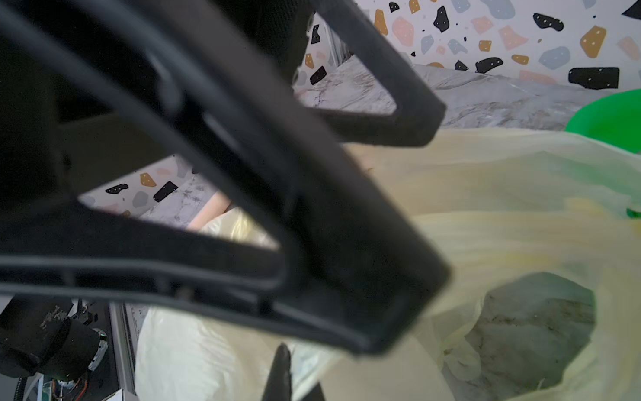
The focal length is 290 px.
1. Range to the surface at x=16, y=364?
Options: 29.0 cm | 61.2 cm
29.0 cm
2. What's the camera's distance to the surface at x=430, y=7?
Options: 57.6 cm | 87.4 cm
57.6 cm
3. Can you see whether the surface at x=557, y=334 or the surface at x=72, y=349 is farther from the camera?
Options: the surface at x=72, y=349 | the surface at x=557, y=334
the surface at x=72, y=349
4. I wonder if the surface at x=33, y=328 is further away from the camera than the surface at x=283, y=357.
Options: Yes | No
Yes
